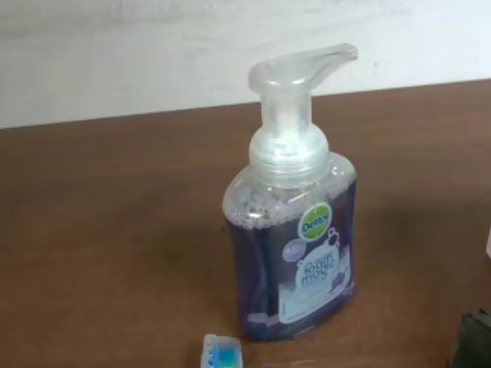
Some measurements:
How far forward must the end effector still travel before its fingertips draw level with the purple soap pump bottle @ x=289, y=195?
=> 15.2 centimetres ahead.
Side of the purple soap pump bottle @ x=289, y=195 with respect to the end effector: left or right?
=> The answer is right.
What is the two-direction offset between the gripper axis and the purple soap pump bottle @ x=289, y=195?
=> Move the gripper 3.7 centimetres right and 5.4 centimetres down.
